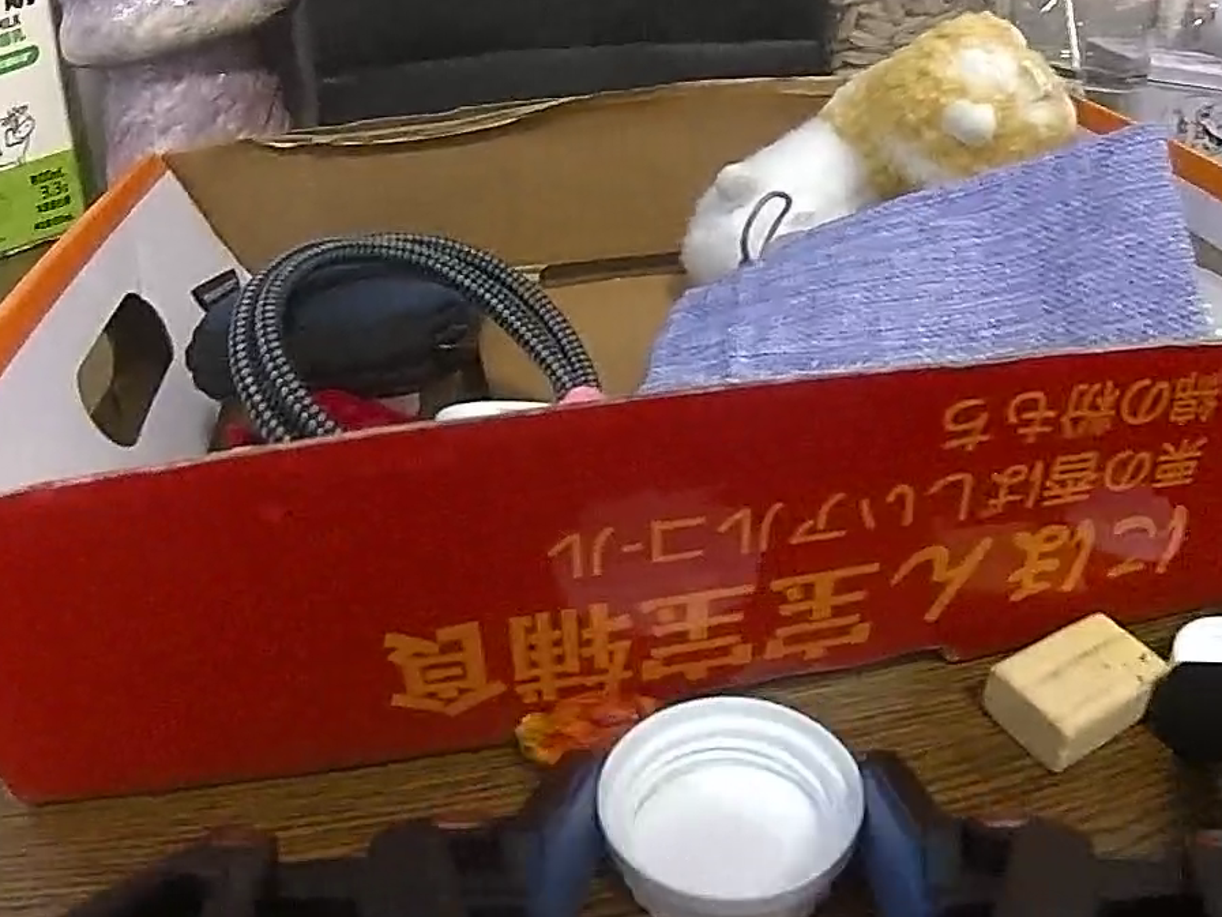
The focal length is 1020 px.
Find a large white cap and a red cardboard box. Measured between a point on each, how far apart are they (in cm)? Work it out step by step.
Large white cap: at (732, 822), depth ~ 14.5 cm
Red cardboard box: at (337, 624), depth ~ 15.4 cm
Offset across the image ~ 6.9 cm
Depth offset = 15.4 - 14.5 = 0.9 cm
Straight-line distance = sqrt(offset across the image**2 + depth offset**2) = sqrt(6.9**2 + 0.9**2) = 7.0 cm
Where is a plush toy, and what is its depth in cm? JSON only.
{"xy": [950, 120], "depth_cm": 26.5}
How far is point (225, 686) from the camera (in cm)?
15.6
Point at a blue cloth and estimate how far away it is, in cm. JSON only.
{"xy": [950, 284], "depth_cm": 24.8}
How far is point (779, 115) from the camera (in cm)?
34.9
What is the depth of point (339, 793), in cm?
17.2
